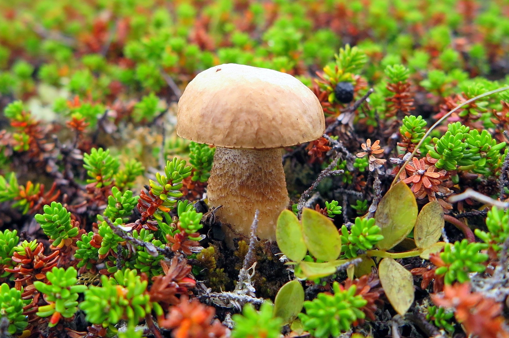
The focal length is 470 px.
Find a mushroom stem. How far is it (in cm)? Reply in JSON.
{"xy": [248, 189], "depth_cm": 19.7}
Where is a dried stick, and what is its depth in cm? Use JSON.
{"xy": [249, 252], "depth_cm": 17.0}
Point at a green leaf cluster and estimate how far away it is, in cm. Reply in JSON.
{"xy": [117, 299], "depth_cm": 14.9}
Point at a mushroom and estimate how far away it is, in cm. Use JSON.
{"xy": [248, 138], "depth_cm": 16.6}
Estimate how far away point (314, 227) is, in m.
0.163
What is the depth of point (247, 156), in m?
0.195
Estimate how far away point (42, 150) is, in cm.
24.4
